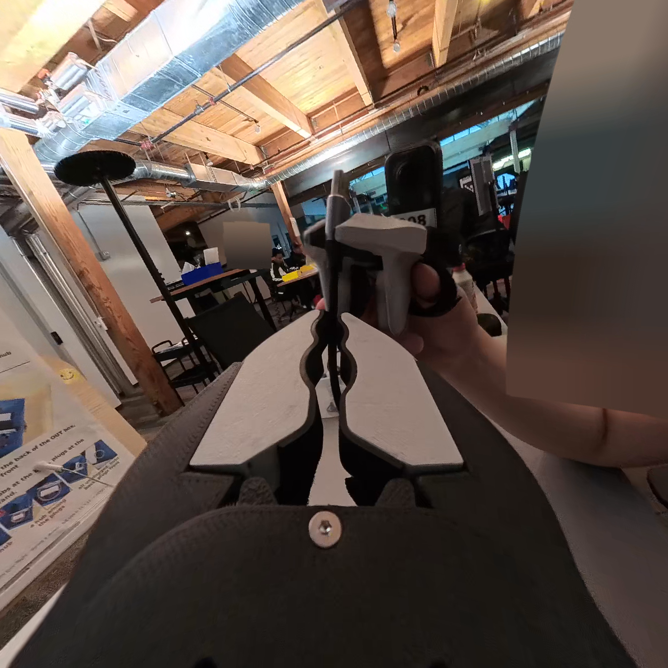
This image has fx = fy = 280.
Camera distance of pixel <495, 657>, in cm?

It's roughly 3.7 centimetres from the lens.

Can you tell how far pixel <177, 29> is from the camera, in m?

Close to 1.899 metres.

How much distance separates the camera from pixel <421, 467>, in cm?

Looks like 6.4 centimetres.

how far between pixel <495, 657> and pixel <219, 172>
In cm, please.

Looks like 606.4 centimetres.

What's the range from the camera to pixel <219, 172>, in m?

Maybe 4.955 metres.

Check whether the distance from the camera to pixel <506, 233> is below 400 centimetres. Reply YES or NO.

YES

